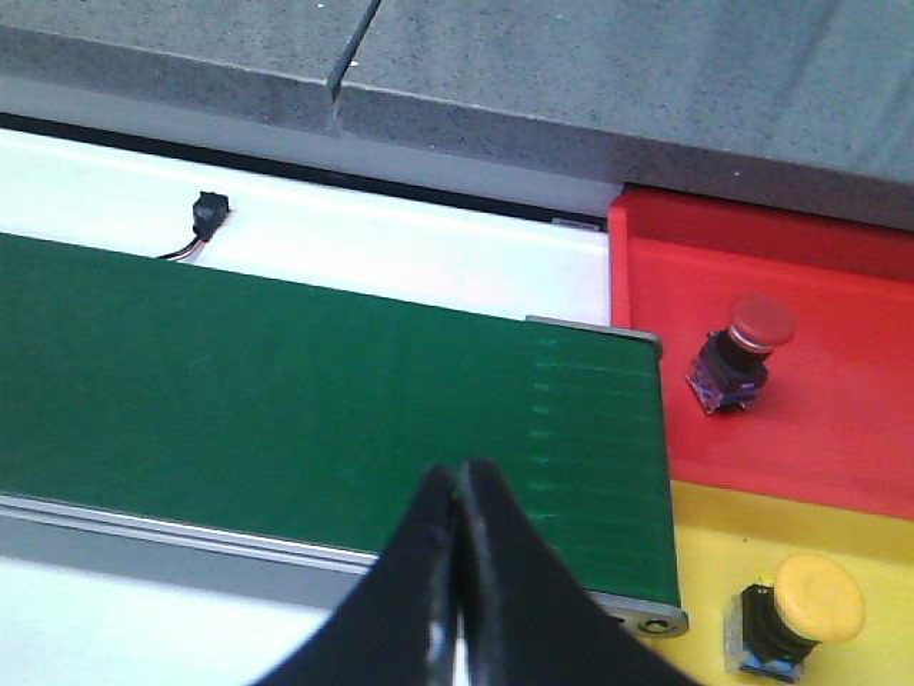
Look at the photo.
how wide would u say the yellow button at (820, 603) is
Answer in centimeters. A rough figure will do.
About 4 cm
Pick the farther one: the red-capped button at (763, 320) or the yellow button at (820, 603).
The red-capped button
